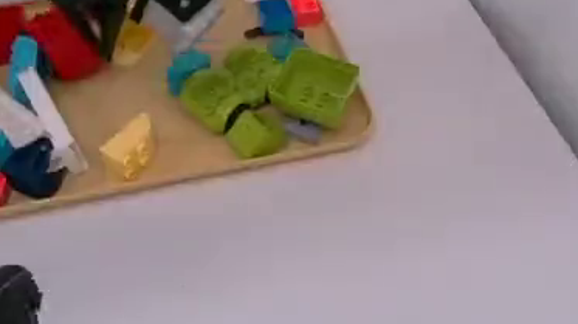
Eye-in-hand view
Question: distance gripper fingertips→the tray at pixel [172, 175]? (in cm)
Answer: 41.5

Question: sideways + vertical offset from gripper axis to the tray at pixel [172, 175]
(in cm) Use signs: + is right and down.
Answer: [-12.4, 21.4]

